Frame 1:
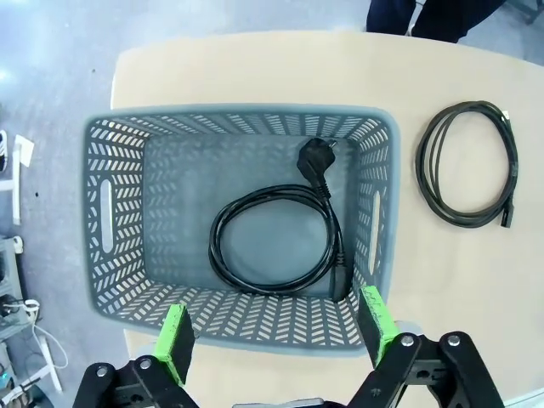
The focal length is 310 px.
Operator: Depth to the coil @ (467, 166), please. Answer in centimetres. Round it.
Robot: 34
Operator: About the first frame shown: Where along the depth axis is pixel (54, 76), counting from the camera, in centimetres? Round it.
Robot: 136
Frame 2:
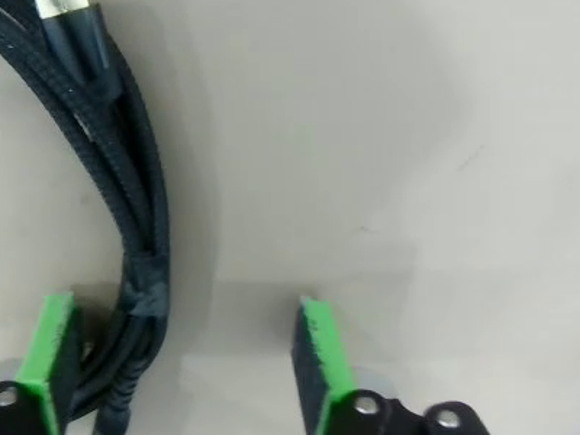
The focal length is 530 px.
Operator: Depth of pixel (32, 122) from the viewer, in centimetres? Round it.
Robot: 12
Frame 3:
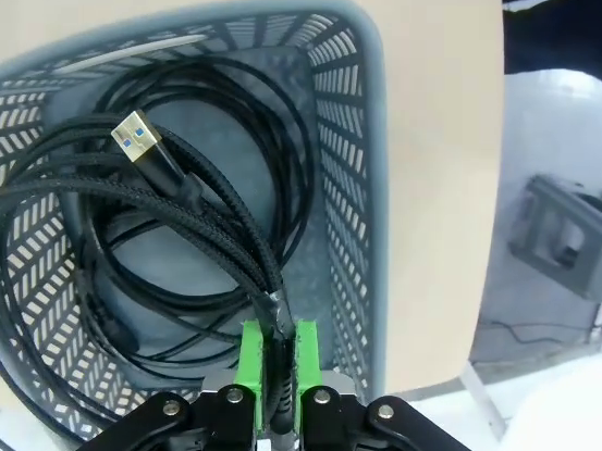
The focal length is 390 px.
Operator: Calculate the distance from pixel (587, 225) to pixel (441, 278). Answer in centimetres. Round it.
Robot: 102
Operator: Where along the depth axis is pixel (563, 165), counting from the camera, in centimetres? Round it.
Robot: 123
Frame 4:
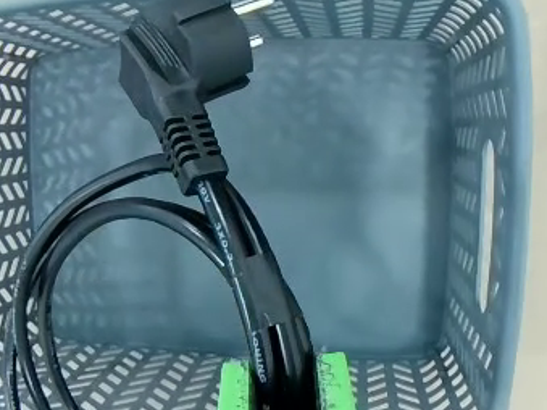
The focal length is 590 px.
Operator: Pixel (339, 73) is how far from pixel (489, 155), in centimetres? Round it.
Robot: 11
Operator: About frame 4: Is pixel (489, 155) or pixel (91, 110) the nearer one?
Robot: pixel (489, 155)
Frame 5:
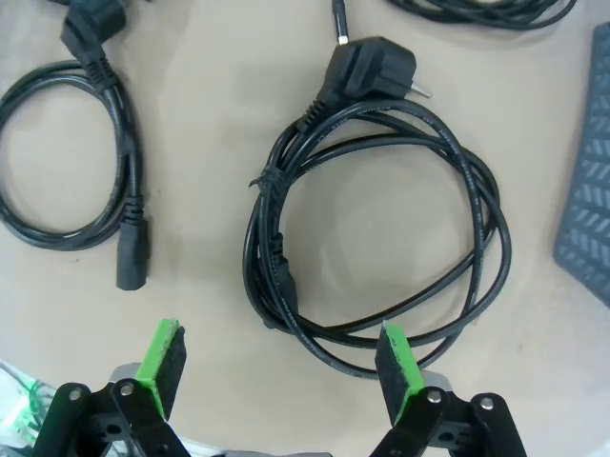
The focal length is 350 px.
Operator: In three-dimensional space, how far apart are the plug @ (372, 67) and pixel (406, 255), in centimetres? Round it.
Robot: 12
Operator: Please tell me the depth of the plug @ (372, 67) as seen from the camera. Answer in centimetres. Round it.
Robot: 15
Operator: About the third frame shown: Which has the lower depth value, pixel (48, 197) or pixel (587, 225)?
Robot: pixel (48, 197)
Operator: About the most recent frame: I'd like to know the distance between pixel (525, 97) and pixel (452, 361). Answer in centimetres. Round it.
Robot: 20
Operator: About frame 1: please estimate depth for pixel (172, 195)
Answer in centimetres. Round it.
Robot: 39
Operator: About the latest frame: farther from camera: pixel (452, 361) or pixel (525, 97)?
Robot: pixel (452, 361)
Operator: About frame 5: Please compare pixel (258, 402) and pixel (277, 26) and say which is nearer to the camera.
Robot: pixel (277, 26)
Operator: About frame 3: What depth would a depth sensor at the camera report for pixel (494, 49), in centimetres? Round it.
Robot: 26
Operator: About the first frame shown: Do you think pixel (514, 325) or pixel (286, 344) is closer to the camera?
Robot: pixel (286, 344)
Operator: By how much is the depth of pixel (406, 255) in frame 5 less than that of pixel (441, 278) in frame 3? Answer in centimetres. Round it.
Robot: 12
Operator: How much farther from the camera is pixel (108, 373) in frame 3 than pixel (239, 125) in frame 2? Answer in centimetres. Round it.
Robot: 17
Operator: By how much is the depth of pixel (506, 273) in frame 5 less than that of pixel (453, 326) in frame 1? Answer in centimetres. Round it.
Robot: 19
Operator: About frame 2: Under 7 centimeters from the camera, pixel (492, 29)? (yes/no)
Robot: No
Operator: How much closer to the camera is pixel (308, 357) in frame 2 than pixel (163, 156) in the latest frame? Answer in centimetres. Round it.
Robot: 7
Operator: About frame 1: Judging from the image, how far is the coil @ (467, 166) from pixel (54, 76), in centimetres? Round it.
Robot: 197
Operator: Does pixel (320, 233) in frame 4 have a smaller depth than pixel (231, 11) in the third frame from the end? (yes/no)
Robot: No
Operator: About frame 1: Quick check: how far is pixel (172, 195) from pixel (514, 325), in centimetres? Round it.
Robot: 57
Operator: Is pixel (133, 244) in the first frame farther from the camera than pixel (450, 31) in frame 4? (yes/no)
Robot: Yes
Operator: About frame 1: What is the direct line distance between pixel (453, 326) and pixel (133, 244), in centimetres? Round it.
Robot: 47
